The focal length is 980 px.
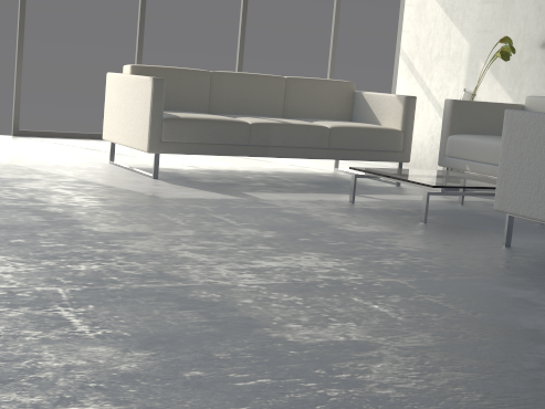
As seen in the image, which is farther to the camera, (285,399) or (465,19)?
(465,19)

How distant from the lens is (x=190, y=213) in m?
4.48

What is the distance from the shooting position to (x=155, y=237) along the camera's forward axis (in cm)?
380

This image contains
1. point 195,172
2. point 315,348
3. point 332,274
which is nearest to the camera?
point 315,348

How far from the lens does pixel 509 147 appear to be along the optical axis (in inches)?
167

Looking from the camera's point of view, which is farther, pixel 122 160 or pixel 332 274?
pixel 122 160

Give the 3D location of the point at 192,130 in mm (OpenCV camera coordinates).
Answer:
(-470, -433, 5750)

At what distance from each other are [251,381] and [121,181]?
3434 mm

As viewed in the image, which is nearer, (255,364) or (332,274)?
(255,364)

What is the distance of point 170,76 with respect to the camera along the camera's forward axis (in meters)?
6.28

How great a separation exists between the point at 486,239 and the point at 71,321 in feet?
8.27

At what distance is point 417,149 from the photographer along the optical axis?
8.04 metres

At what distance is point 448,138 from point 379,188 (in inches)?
22.7

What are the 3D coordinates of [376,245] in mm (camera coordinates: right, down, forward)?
(423, 169, 4065)

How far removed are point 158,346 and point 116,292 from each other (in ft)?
1.77

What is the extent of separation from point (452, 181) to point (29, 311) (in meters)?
3.02

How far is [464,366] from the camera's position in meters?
2.43

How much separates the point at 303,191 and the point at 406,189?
0.90 meters

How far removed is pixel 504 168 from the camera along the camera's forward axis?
14.0ft

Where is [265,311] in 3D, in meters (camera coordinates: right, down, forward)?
(-0.02, 0.30, 2.79)

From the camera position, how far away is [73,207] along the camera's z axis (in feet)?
14.3

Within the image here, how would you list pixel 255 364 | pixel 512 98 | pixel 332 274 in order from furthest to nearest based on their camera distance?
pixel 512 98 → pixel 332 274 → pixel 255 364

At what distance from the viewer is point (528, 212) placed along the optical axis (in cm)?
413
